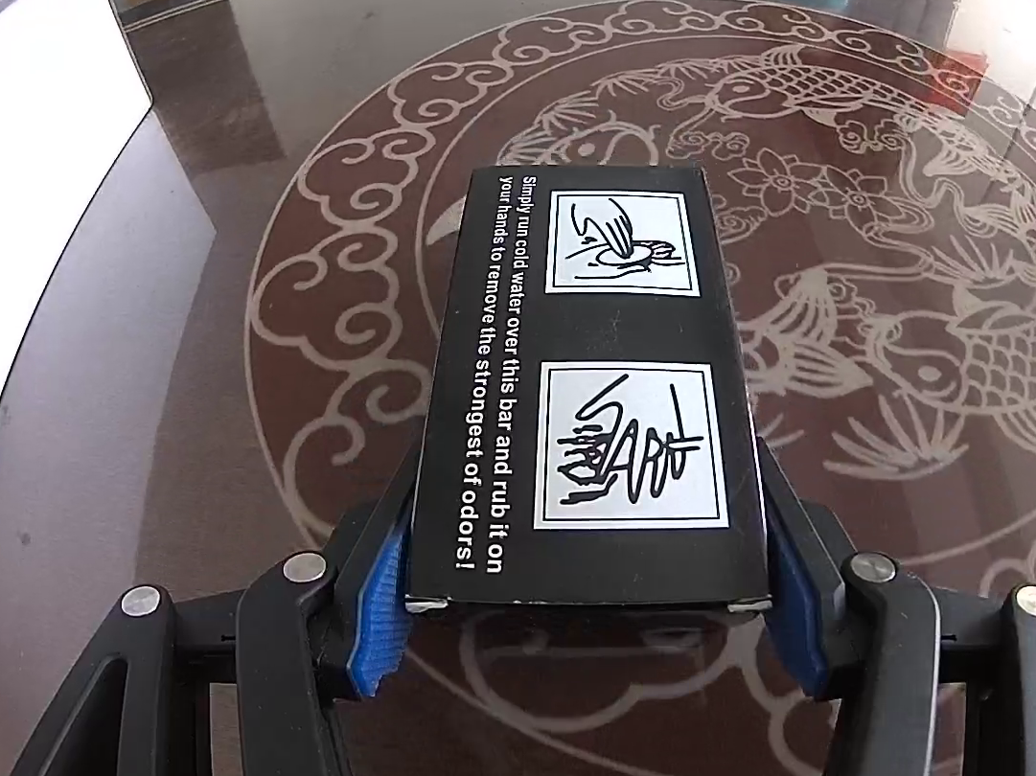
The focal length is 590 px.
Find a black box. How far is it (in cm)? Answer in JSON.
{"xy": [588, 449], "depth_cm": 9.6}
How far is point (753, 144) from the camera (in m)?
0.201
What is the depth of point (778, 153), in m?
0.197
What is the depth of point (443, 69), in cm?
23.9
